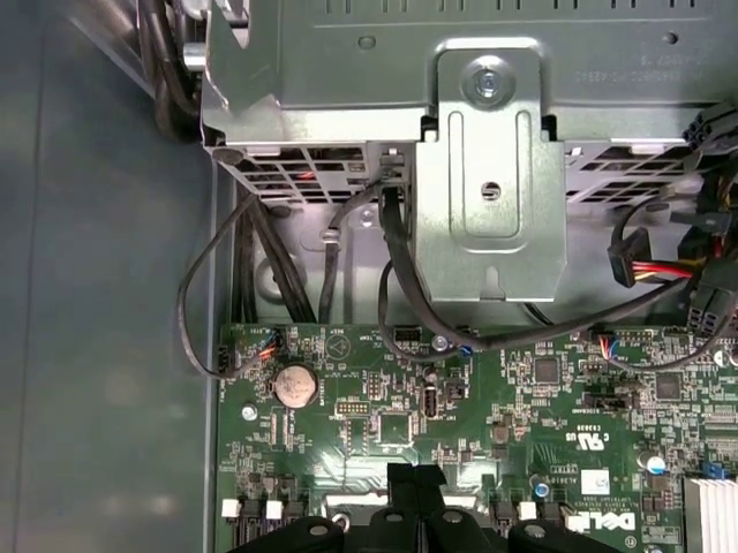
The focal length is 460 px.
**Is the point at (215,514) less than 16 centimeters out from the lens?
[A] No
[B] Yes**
[A]

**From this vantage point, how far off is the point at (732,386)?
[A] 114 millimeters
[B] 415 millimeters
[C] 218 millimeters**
[C]

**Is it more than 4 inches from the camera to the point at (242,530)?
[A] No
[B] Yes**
[B]

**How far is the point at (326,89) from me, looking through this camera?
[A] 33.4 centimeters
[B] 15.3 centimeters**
[B]

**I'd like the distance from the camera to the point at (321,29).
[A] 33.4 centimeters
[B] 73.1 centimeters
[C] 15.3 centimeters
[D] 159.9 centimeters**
[C]

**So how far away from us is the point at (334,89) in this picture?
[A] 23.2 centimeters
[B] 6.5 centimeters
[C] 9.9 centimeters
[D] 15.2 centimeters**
[D]

